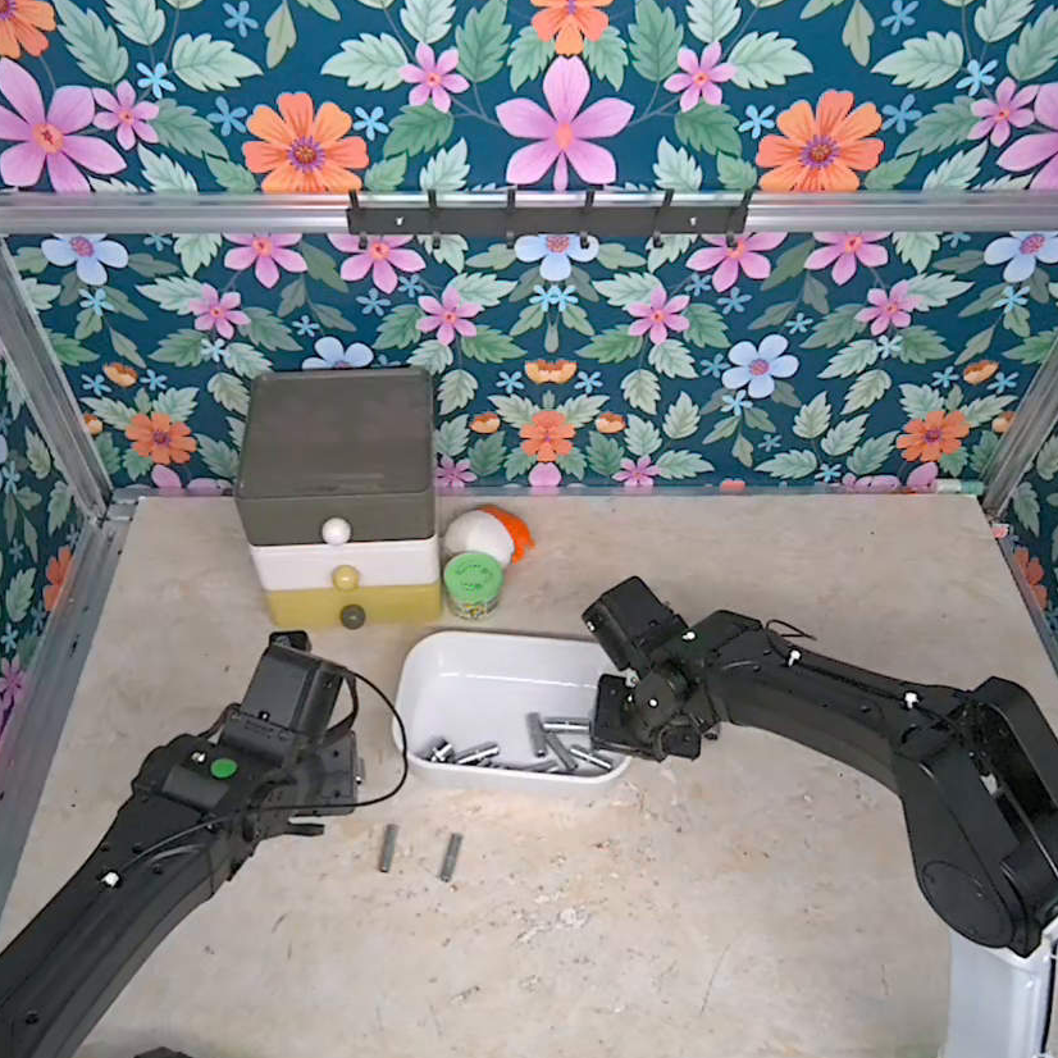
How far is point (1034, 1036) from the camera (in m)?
0.60
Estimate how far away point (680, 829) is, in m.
0.94
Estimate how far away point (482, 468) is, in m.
1.24
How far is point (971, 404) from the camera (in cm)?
116.8
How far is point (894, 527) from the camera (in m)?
1.21
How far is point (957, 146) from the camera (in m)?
0.92
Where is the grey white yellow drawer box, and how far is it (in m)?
(337, 489), 0.942 m
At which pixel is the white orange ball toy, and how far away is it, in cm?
(491, 530), 112.1 cm
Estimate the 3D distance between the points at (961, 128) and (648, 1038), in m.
0.89
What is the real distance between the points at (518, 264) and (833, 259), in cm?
33.9
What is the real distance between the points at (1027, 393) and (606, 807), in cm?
73.1
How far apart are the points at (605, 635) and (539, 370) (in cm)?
44.2
